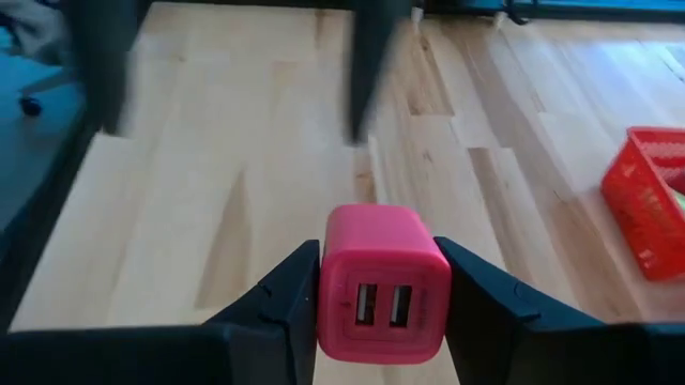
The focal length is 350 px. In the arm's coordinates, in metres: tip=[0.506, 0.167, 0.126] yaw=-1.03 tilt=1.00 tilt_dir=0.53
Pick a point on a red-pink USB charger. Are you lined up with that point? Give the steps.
Red-pink USB charger: pixel (386, 283)
Going straight down, the gripper lands at: (382, 250)
Offset right in the picture ≈ -0.002 m
Offset up in the picture ≈ -0.019 m
Picture right, in the arm's axes = (cos(yaw), sin(yaw)) = (cos(-1.03), sin(-1.03)) = (0.515, -0.857)
Picture up, in the arm's axes = (-sin(yaw), cos(yaw)) = (0.857, 0.515)
Move = offset right × picture right + offset up × picture up = -0.002 × (0.515, -0.857) + (-0.019) × (0.857, 0.515) = (-0.017, -0.008) m
Goal = tip + move = (0.506, 0.167) + (-0.017, -0.008) = (0.489, 0.159) m
Length of the move = √((-0.017)² + (-0.008)²) = 0.019 m
Lined up (within 0.02 m)? 0.019 < 0.02, so yes
